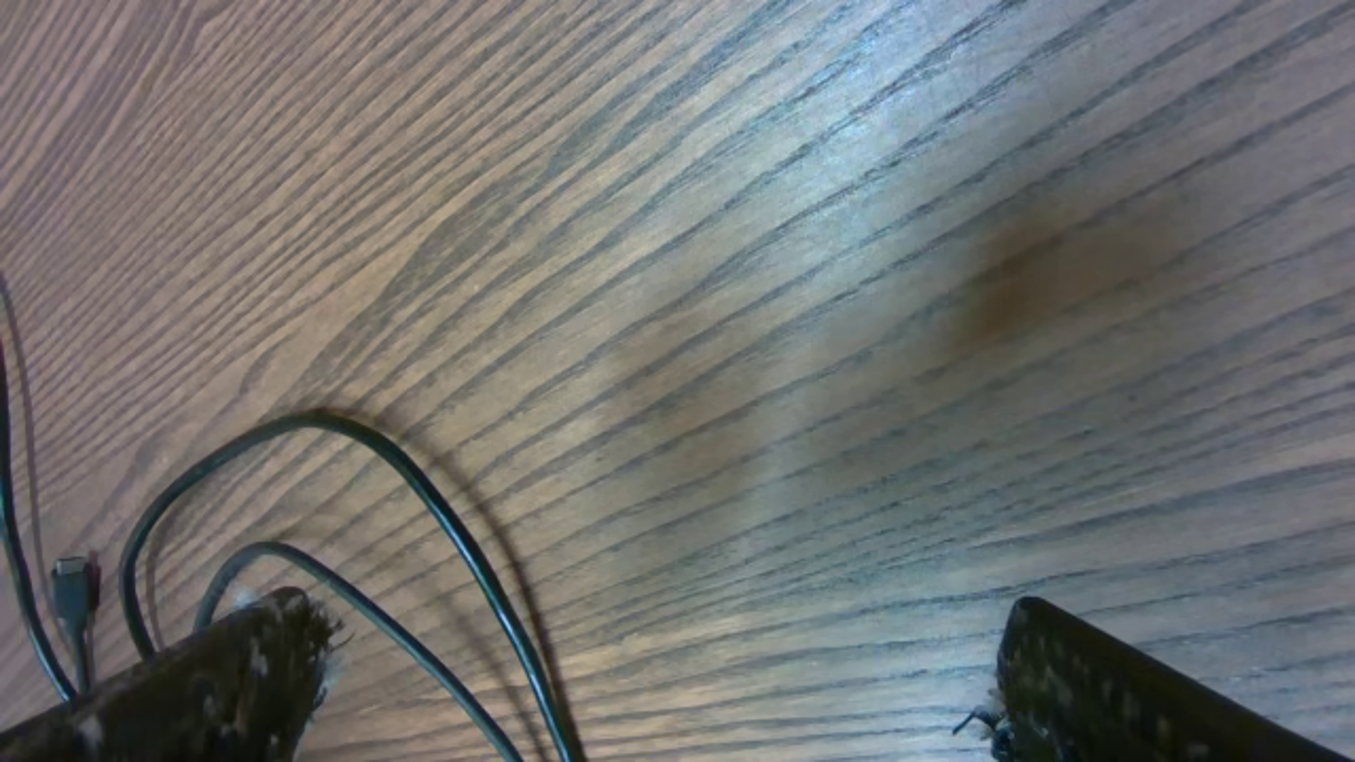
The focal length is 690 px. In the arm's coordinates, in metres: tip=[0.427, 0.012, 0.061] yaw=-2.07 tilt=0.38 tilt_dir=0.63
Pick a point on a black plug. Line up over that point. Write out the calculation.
Black plug: pixel (73, 574)
Going straight down, the gripper lands at: (774, 457)
Error right in the image ≈ -0.284 m
Error up in the image ≈ -0.092 m
Image right, in the arm's axes = (cos(yaw), sin(yaw)) = (cos(-2.07), sin(-2.07)) = (-0.479, -0.878)
Image up, in the arm's axes = (-sin(yaw), cos(yaw)) = (0.878, -0.479)
Move = error right * image right + error up * image up = -0.284 * (-0.479, -0.878) + (-0.092) * (0.878, -0.479) = (0.055, 0.293) m
Target = tip + move = (0.427, 0.012) + (0.055, 0.293) = (0.482, 0.305) m
Distance to move = sqrt(0.055^2 + 0.293^2) = 0.298 m
Already lined up (within 0.02 m)? 0.298 >= 0.02, so no
